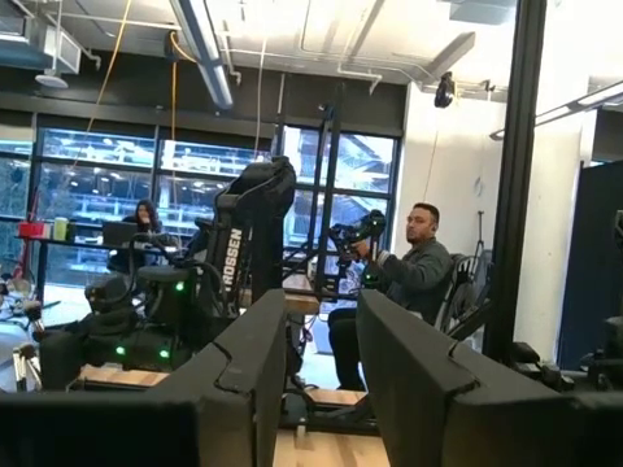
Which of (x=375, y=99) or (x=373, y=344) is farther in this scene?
(x=375, y=99)

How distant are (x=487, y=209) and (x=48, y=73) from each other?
474.1cm

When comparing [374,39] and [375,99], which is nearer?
[374,39]

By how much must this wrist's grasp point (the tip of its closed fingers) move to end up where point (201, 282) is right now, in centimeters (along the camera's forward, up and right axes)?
(44.8, -4.5, -15.1)

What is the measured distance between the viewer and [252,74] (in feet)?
14.98

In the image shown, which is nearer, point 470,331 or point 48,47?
point 470,331

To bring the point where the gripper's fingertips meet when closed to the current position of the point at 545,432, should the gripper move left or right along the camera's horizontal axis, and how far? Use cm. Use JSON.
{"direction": "right", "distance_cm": 2.0}

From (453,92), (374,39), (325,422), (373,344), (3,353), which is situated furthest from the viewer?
(453,92)

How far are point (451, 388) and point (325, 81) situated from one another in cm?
486.2

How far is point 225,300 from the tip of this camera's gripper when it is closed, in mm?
478

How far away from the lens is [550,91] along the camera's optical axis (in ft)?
11.71

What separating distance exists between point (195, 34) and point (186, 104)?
1.10 meters

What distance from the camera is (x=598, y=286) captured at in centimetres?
257.9

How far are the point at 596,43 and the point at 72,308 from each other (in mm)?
5020

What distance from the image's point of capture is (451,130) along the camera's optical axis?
4381 mm

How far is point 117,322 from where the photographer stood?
51.1 cm

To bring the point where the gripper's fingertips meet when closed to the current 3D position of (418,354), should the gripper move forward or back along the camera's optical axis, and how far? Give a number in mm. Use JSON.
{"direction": "back", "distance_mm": 38}

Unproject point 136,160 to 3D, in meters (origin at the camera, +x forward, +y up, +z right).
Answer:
(4.402, 0.787, -1.876)

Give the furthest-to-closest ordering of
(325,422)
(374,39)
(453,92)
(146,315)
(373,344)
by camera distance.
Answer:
(453,92) → (374,39) → (325,422) → (146,315) → (373,344)

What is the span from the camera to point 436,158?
14.347ft

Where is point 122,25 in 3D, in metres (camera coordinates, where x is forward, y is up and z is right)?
(3.974, 2.029, -1.840)

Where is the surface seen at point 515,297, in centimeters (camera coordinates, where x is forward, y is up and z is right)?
(69.1, -10.3, 32.7)

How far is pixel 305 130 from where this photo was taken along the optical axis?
4525mm

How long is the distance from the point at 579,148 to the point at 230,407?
435.8 cm

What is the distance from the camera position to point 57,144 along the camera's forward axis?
14.212 feet

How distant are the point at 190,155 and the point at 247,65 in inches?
45.55

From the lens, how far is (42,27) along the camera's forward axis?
3.85 m
